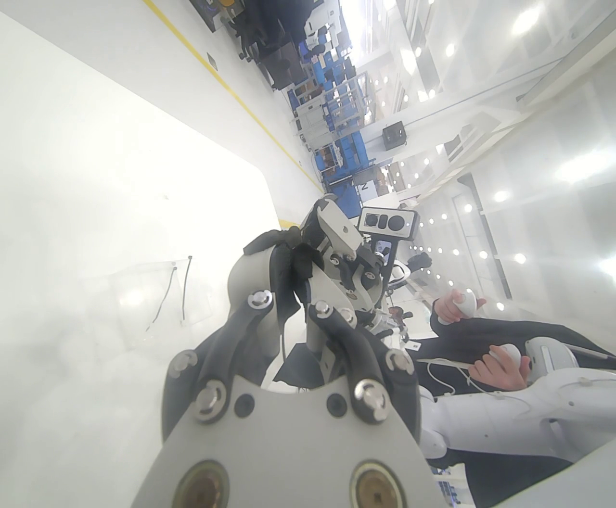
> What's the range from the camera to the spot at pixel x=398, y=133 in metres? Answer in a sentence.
It's about 5.12m away.
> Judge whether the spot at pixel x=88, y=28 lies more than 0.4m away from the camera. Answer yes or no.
Yes
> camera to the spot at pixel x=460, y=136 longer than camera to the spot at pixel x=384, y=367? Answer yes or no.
Yes
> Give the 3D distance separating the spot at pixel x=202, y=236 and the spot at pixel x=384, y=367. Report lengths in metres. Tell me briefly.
Roughly 0.41m.
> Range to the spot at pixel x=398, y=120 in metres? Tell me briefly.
About 5.12m.
